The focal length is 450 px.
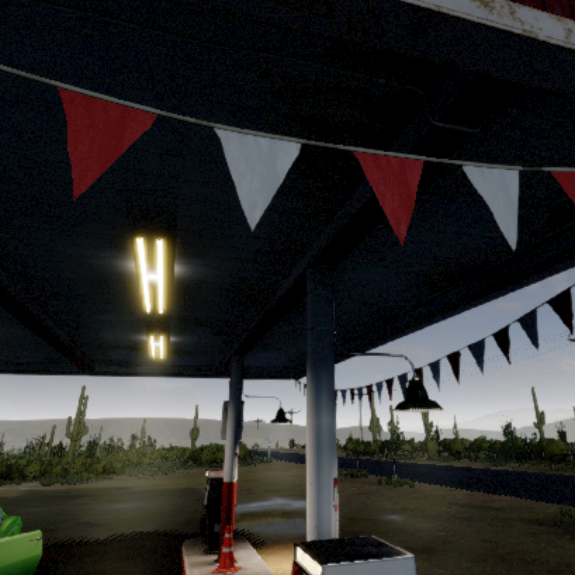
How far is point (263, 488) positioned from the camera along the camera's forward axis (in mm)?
24718

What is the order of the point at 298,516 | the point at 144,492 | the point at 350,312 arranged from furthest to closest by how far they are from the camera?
the point at 144,492 → the point at 298,516 → the point at 350,312

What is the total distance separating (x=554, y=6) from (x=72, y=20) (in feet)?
7.57

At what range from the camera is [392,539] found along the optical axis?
37.6ft

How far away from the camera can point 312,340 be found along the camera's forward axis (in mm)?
4618

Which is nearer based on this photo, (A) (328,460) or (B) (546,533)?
(A) (328,460)

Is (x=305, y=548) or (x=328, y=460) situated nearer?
(x=305, y=548)

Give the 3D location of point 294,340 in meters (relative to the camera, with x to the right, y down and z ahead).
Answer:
(0.19, 1.09, 10.11)

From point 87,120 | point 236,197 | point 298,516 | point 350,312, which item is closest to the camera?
point 87,120

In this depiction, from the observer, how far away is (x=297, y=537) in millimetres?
12548

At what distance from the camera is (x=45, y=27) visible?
2142 mm

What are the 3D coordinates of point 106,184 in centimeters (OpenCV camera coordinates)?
(-144, -85, 364)

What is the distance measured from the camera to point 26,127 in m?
2.93

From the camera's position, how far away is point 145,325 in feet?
28.4

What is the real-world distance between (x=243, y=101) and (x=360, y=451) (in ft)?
203

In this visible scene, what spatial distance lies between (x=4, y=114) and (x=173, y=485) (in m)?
29.3

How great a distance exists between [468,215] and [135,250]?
3.49 meters

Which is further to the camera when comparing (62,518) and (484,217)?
(62,518)

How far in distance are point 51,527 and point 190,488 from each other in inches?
479

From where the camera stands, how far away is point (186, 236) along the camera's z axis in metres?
4.63

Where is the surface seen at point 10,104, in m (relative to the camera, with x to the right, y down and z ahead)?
(-1.67, -1.12, 2.72)

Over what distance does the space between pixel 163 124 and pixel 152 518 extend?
1639cm

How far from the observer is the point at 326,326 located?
15.2 ft
